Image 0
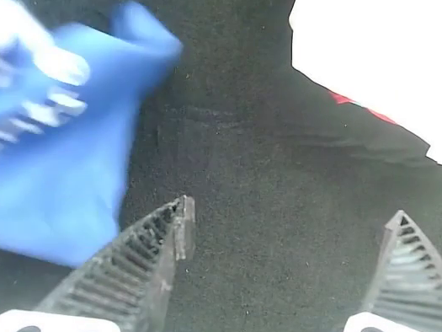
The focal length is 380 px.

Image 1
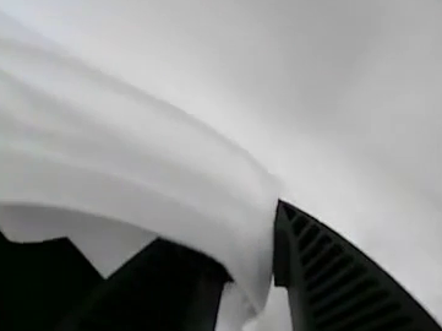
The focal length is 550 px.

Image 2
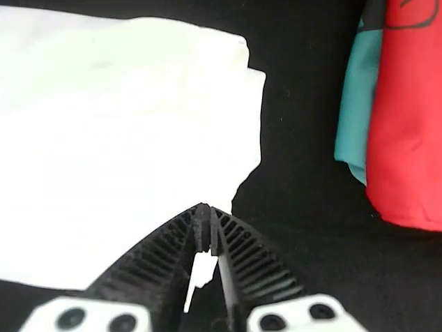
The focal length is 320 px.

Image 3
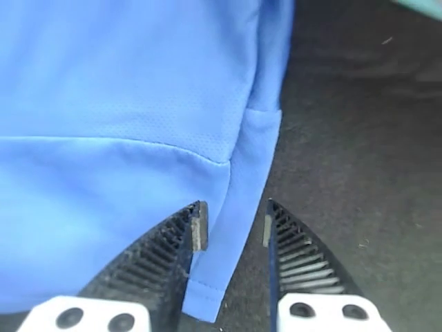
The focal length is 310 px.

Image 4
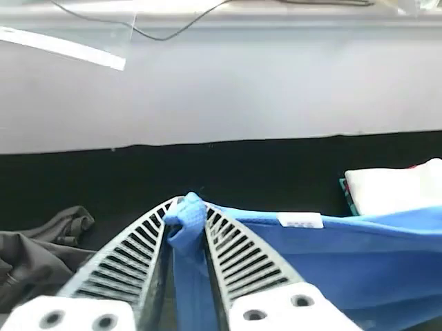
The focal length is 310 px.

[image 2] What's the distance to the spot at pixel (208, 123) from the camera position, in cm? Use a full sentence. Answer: The range from the camera to the spot at pixel (208, 123) is 19.4 centimetres.
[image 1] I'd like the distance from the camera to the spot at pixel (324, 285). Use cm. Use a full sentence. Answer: Looking through the camera, the spot at pixel (324, 285) is about 10.0 centimetres away.
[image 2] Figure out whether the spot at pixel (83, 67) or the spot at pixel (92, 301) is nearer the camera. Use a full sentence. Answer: Of the spot at pixel (92, 301) and the spot at pixel (83, 67), the shallower in depth is the spot at pixel (92, 301).
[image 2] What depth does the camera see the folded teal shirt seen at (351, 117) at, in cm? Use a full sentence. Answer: The folded teal shirt seen at (351, 117) is at a depth of 18.2 centimetres.
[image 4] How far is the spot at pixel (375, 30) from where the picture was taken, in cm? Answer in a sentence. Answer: The distance from the camera to the spot at pixel (375, 30) comes out to 51.7 centimetres.
